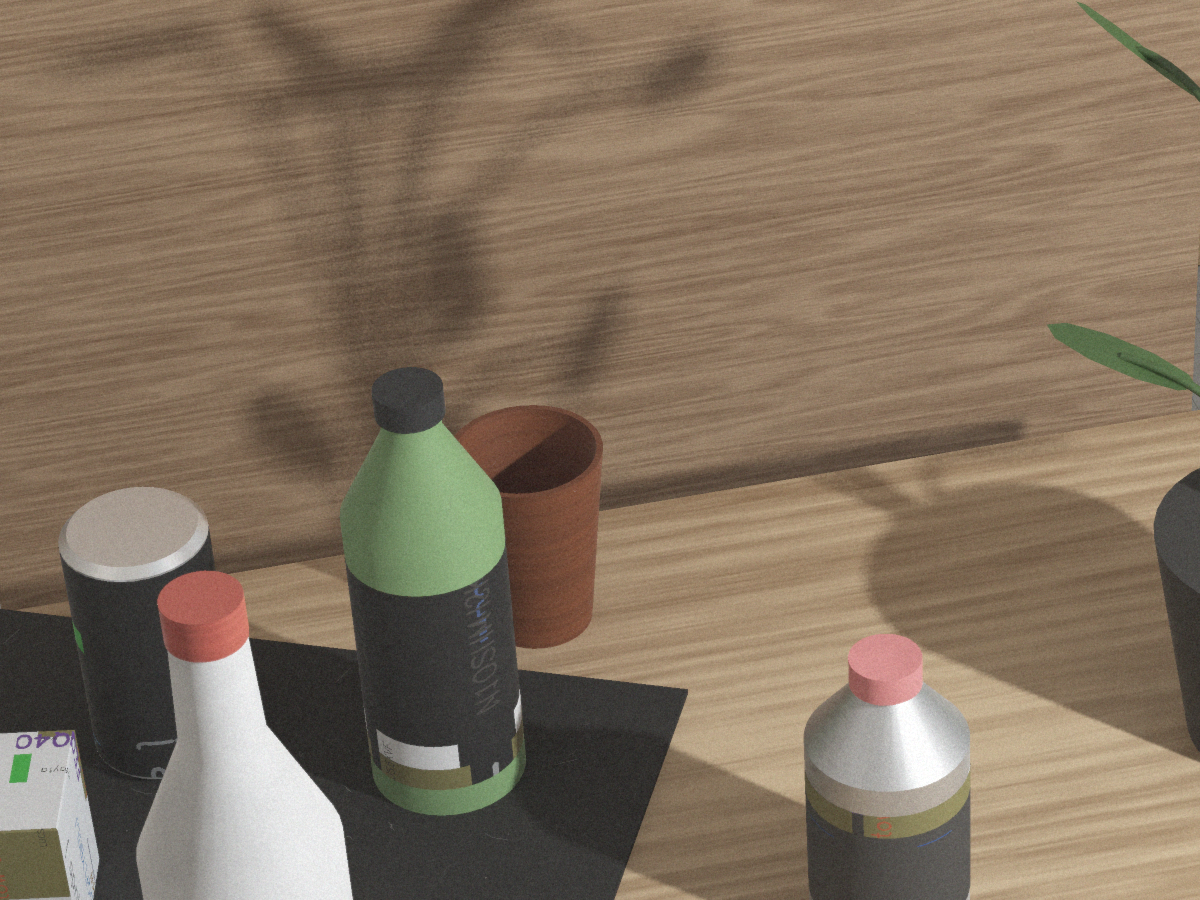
Compute the depth of the can seen at [123, 616] in camera coordinates. I need it in centimeters. -> 158 cm or so.
Depth reading at the bottle seen at [431, 609] (centimeters)? -> It's roughly 154 cm from the lens.
Depth of the cup seen at [544, 514] from the viewer (centimeters)? -> Roughly 165 cm from the viewpoint.
Identify whichever of the spot at pixel [80, 202] and the spot at pixel [892, 782] lies farther from the camera. -> I'd go with the spot at pixel [80, 202].
Any idea how far the can seen at [123, 616] is from the spot at pixel [892, 782] (centimeters)? -> Roughly 35 cm in a straight line.
the depth at the spot at pixel [24, 739] (centimeters)? -> Roughly 155 cm.
Estimate how far from the lens the spot at pixel [566, 813] is. I need it in centimeters. -> Roughly 161 cm from the viewpoint.
